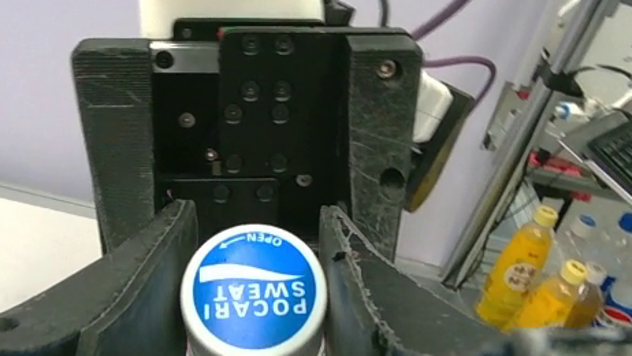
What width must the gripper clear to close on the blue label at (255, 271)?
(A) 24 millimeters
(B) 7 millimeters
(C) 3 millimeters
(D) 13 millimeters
(A)
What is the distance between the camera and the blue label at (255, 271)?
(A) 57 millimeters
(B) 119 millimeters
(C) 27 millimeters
(B)
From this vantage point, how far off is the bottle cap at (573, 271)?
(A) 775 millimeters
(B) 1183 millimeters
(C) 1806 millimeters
(A)
